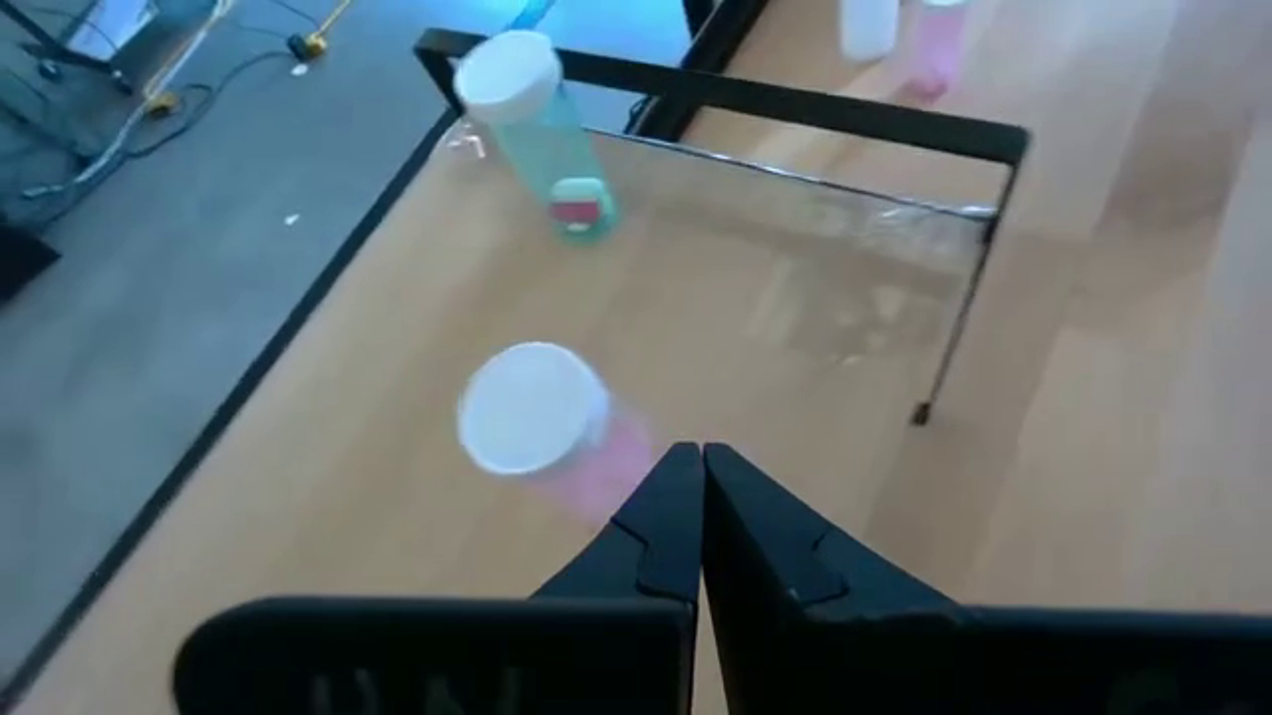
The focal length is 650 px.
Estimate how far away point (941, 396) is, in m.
0.31
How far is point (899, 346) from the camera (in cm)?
17.0
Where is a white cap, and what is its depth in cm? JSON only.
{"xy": [509, 68], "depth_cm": 16.6}
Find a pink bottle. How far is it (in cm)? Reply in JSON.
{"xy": [935, 50], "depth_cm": 37.0}
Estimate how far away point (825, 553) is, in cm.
6.7
